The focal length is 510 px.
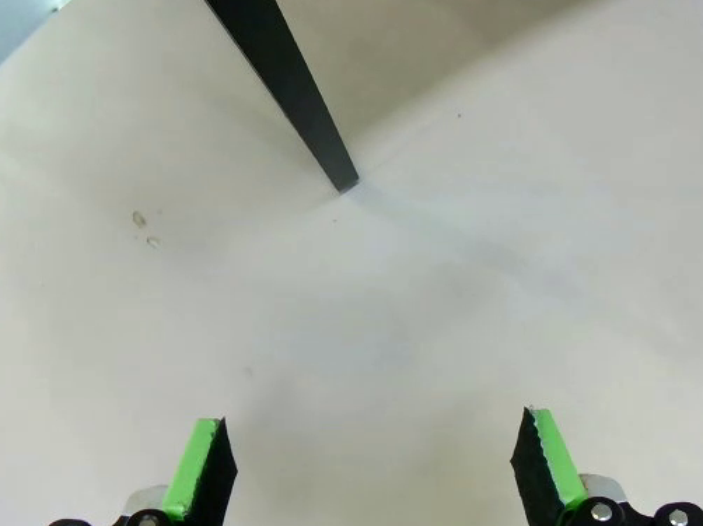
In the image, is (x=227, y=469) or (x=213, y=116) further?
(x=213, y=116)

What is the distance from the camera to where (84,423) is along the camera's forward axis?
232mm

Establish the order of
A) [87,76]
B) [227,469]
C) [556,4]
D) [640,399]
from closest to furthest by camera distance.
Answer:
[227,469], [640,399], [556,4], [87,76]

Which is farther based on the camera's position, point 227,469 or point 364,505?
point 364,505

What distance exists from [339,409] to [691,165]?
205 mm

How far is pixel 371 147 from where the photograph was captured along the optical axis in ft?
0.746

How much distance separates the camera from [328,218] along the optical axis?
226mm

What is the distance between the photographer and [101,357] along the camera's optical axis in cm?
23.4

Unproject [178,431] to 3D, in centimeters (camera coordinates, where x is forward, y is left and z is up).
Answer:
(22.5, 8.3, -8.1)

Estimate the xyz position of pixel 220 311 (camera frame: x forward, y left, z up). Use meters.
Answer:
(0.228, 0.060, -0.022)

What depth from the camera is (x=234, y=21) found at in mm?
90

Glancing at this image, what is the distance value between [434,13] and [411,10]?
12 millimetres

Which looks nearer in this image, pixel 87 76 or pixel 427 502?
pixel 427 502

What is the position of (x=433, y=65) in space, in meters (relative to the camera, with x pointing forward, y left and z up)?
(0.228, -0.039, 0.095)

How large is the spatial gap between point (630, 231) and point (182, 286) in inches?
8.30

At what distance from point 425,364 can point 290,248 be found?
0.258 feet

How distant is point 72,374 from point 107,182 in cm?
10.3

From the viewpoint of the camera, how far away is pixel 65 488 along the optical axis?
23.0 centimetres

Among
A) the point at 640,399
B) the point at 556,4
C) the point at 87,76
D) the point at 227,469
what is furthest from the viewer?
the point at 87,76

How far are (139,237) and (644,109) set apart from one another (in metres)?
0.258

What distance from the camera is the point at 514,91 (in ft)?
0.727

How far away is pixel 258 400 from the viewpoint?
221 millimetres

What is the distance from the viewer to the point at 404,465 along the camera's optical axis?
0.210 m
